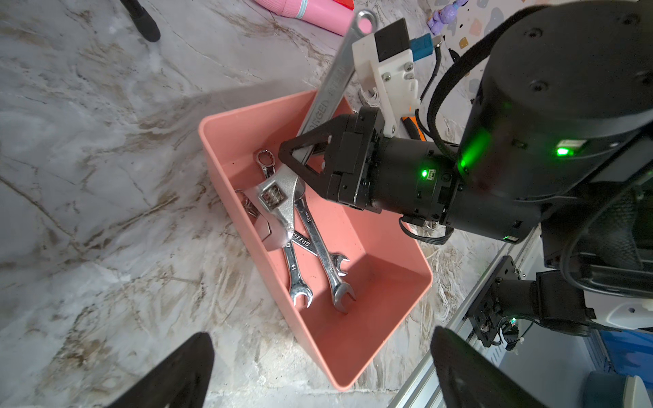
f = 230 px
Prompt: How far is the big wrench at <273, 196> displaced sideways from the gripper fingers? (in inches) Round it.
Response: 2 in to the left.

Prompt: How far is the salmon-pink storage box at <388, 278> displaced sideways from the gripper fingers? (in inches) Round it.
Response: 3 in to the right.

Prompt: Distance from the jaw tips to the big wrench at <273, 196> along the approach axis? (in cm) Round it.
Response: 15 cm.

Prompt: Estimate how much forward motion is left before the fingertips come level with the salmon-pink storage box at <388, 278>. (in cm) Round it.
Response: It's 17 cm.

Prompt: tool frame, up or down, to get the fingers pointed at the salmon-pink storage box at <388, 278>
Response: It's down in the gripper's frame.

